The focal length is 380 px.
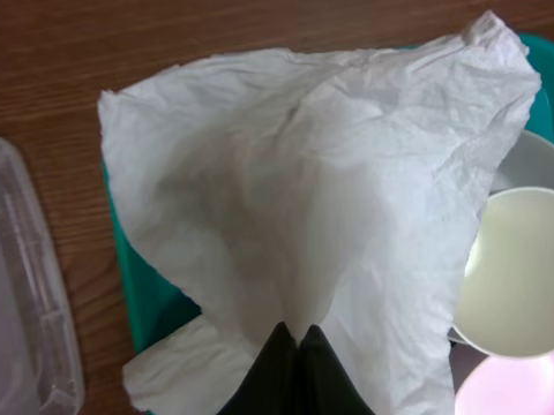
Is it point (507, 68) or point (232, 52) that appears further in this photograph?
point (232, 52)

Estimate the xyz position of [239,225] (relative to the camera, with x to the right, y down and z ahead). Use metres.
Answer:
(-0.011, 0.005, 0.109)

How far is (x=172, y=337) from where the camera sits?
0.22m

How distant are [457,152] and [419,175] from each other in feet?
0.05

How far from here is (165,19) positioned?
0.24 meters

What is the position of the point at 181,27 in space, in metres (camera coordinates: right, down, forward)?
(-0.059, -0.113, 0.238)

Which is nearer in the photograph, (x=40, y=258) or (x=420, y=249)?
(x=420, y=249)

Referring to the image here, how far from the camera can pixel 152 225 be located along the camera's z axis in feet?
0.35

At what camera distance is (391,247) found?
10.3 centimetres

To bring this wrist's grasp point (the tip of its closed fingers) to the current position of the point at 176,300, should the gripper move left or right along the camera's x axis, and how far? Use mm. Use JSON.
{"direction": "left", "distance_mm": 69}

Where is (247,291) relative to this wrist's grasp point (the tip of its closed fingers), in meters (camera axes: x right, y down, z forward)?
(-0.013, -0.010, 0.013)

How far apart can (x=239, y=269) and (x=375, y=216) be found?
0.137 feet

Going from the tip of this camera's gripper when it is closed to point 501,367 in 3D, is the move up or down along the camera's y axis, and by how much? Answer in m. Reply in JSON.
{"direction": "down", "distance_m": 0.074}

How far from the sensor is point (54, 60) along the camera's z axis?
0.782 ft

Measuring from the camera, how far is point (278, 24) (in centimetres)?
23.8

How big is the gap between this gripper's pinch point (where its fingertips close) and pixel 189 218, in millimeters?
45

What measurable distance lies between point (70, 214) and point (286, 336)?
8.19 inches

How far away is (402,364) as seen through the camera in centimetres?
10.0

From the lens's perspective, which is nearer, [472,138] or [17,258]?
[472,138]

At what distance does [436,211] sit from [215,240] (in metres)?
0.07

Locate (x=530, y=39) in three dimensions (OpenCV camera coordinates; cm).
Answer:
(15.8, -10.5, 22.4)

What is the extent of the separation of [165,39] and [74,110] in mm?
72

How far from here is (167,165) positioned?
109 mm

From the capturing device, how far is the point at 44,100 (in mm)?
240

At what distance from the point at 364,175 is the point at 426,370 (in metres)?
0.06
